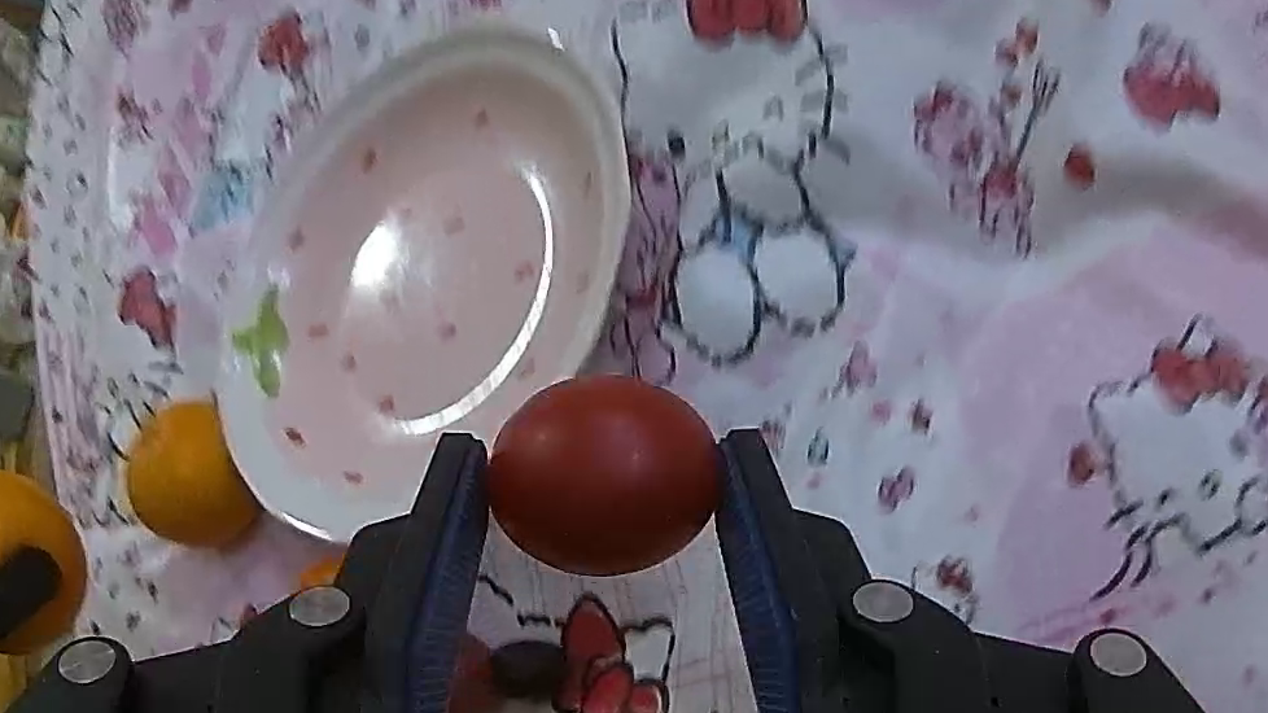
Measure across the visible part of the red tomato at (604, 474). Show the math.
Actual span ≈ 3.2 cm
Edges: (604, 376), (604, 574)
Span in the image = 574 − 376 = 198 px
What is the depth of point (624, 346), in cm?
23.6
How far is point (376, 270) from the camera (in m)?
0.32
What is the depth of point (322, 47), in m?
0.39
